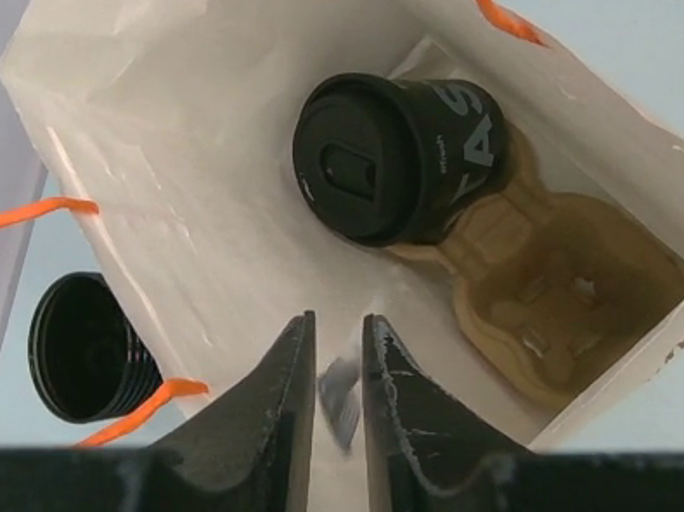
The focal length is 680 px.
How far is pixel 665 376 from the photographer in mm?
367

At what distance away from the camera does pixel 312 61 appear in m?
0.346

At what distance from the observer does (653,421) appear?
0.370m

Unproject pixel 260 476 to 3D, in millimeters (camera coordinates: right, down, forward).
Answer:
(-8, 20, 63)

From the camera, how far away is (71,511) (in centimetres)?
3.3

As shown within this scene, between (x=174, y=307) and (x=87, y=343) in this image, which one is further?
(x=87, y=343)

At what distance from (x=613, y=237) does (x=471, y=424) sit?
30.0 centimetres

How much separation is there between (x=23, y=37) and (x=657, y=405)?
0.352 meters

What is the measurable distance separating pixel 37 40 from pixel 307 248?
14.7 centimetres

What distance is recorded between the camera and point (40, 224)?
642mm

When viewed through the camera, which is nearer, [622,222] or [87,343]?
[622,222]

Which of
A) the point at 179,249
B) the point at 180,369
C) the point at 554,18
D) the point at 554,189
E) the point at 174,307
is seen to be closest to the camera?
the point at 180,369

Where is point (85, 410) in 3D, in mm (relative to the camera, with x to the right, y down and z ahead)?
(-153, 92, 404)

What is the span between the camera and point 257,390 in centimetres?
9.7

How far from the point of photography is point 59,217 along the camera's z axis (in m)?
0.630

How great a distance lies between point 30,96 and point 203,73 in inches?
3.17

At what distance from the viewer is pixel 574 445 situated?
15.38 inches

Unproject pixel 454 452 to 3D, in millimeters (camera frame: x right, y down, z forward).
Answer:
(12, 21, 74)

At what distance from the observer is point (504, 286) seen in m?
0.378

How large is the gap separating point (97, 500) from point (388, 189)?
28.8 cm

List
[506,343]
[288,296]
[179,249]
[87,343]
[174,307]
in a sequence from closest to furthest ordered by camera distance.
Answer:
[174,307], [179,249], [288,296], [506,343], [87,343]

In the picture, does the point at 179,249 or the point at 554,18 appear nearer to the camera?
the point at 179,249

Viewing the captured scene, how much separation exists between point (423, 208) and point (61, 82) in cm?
16.7
